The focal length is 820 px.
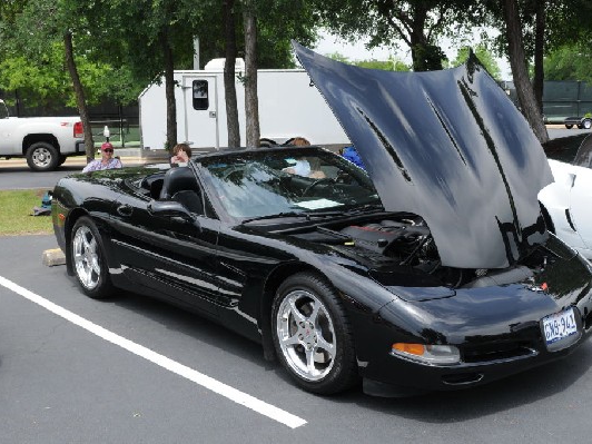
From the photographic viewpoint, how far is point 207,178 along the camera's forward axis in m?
5.64

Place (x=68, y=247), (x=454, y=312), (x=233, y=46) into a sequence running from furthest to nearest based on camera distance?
(x=233, y=46)
(x=68, y=247)
(x=454, y=312)

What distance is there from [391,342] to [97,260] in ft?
11.2

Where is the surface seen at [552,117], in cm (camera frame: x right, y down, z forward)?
(1938, -790, 6148)

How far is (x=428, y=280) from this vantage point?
438 cm

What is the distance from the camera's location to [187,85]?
74.4 feet

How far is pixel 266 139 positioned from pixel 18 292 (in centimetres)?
1562

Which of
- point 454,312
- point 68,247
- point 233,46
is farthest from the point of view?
point 233,46

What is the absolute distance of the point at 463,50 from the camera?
30.2 meters

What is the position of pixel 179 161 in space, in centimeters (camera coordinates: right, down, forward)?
(-142, -74, 1005)

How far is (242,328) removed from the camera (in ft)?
16.6

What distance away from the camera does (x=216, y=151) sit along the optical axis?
19.9 feet

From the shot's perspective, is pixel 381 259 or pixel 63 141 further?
pixel 63 141

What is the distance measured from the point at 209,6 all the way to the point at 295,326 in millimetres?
9673

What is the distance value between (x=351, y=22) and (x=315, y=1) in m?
4.10

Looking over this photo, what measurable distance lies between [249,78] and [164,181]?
24.2 ft

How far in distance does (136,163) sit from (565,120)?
35.7 metres

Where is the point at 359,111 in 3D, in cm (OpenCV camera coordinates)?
(37, -63, 470)

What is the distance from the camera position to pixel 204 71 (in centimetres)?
2272

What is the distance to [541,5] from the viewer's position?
20938mm

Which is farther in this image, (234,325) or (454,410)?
(234,325)

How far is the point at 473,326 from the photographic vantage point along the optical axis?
408cm

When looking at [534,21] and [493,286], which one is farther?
[534,21]
